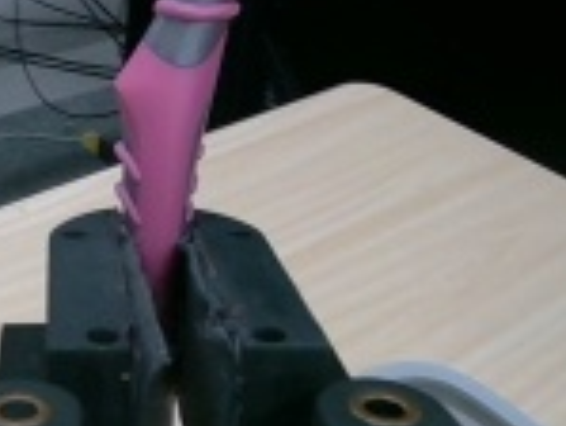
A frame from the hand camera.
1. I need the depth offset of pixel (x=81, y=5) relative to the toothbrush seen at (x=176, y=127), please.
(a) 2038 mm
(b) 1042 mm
a
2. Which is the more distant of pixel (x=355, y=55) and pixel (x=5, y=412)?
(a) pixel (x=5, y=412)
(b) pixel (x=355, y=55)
b
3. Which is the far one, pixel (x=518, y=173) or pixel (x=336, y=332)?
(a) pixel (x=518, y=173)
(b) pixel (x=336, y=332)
a
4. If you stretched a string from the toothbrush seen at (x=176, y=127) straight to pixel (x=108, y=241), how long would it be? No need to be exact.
16 mm
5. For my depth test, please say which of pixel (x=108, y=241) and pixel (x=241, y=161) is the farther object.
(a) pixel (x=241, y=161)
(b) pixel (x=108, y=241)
a
